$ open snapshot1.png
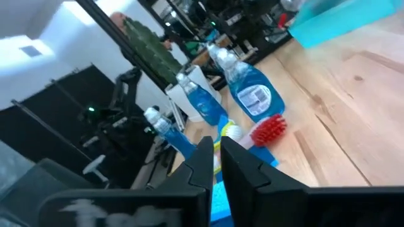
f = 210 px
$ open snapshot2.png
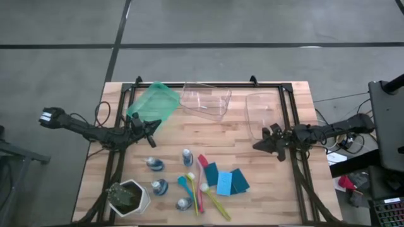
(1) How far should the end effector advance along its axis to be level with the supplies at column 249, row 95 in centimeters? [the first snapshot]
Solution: 27.3 cm
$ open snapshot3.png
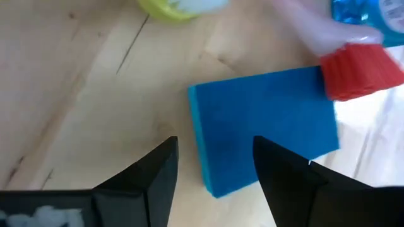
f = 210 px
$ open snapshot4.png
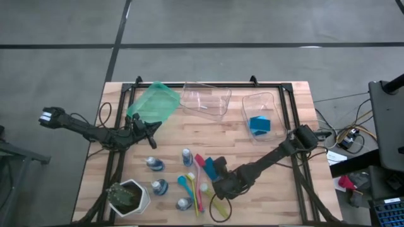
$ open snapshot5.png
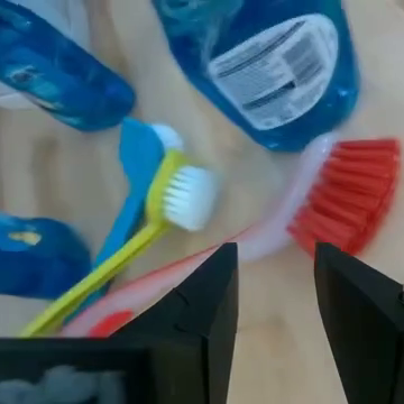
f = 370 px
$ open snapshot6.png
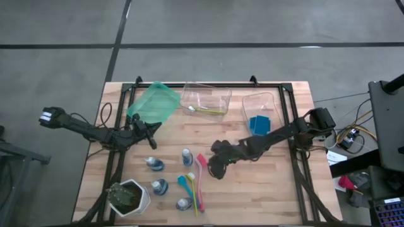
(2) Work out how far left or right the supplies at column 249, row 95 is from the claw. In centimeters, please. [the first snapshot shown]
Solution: right by 7.8 cm
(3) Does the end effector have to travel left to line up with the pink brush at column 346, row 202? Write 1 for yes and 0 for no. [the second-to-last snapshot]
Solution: 0
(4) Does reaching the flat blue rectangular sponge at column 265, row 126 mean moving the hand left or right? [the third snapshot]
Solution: right
